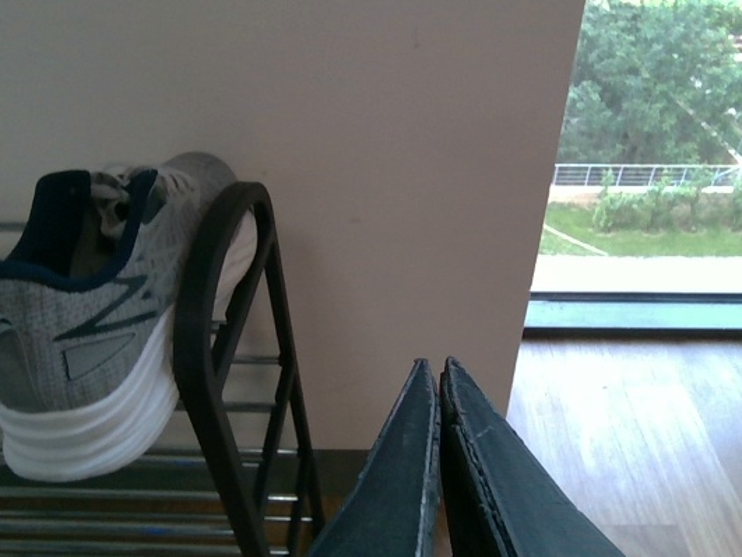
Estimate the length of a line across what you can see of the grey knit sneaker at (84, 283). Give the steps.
True span ≈ 16.6 cm
Opposite edges: (35, 477), (113, 173)
Span in the image = √((113 − 35)² + (477 − 173)²) = 314 px
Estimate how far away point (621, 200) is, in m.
1.009
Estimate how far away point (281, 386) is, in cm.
51.7
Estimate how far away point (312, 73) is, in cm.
42.6
